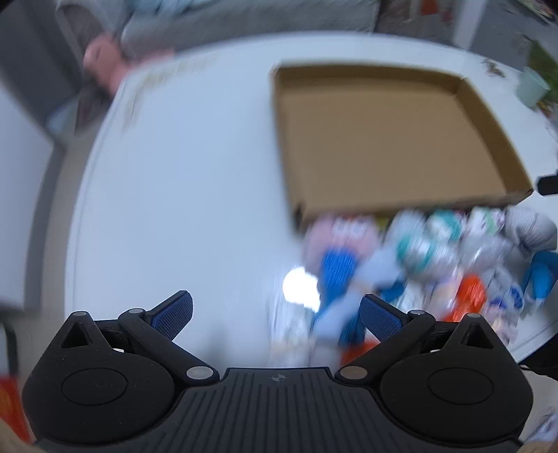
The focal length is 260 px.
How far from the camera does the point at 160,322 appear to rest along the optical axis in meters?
0.099

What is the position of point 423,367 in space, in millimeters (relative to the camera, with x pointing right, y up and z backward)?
(40, -36, -57)

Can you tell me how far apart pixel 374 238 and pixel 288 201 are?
4.14 inches

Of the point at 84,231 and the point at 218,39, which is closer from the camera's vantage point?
the point at 84,231

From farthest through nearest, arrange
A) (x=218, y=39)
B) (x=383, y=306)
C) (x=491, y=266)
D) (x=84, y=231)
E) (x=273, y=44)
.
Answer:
(x=218, y=39) > (x=273, y=44) > (x=84, y=231) > (x=491, y=266) > (x=383, y=306)

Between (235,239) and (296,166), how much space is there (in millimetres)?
112

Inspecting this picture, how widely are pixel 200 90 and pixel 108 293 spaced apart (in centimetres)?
34.8

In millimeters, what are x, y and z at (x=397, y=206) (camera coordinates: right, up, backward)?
(119, 30, -241)

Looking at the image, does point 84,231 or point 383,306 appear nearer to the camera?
point 383,306

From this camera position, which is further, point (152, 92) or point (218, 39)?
point (218, 39)

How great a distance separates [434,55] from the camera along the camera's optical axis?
0.406 meters

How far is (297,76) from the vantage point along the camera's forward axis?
32.6 centimetres

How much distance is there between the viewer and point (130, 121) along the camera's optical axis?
0.369 metres

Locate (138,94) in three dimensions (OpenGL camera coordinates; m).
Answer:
(-0.267, 0.272, -0.396)

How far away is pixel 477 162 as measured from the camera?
0.974ft

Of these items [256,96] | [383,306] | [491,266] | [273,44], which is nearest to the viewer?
[383,306]

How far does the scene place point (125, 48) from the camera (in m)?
0.778

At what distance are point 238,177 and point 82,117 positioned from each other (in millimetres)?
1551

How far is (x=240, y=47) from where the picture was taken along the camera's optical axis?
423 mm

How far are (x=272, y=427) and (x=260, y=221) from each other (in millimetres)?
253

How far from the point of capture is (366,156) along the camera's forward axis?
1.001ft

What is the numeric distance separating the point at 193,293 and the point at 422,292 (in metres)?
0.239

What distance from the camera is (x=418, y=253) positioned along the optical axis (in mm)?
219
